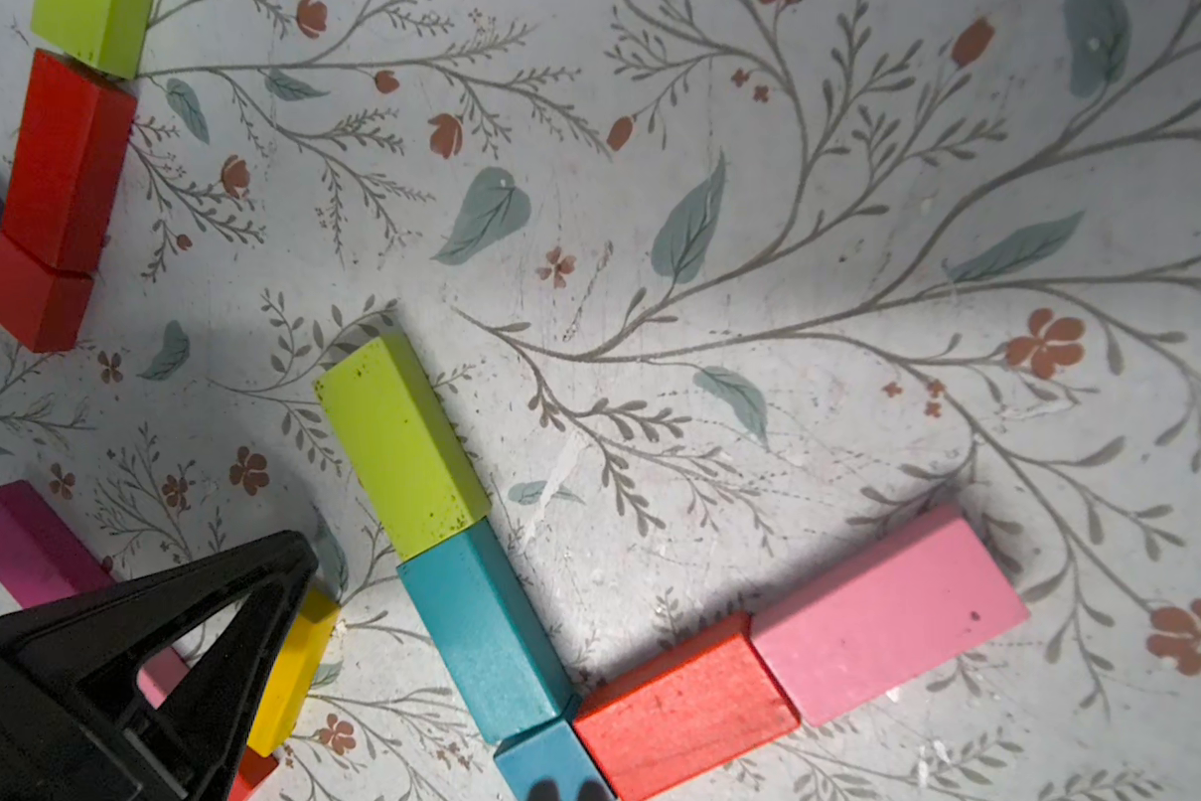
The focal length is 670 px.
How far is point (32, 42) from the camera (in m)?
0.236
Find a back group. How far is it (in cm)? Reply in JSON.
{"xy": [62, 162], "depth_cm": 22.2}
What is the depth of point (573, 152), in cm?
18.7
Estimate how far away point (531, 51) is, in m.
0.186
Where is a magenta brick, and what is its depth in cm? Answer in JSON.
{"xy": [31, 545], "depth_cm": 25.7}
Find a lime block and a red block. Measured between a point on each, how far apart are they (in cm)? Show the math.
Lime block: at (400, 445), depth ≈ 20.2 cm
Red block: at (683, 709), depth ≈ 18.9 cm
Offset in the image plane ≈ 10.8 cm
Depth offset = 20.2 − 18.9 = 1.3 cm
Straight-line distance = √(offset in the image plane² + depth offset²) = √(10.8² + 1.3²) = 10.9 cm
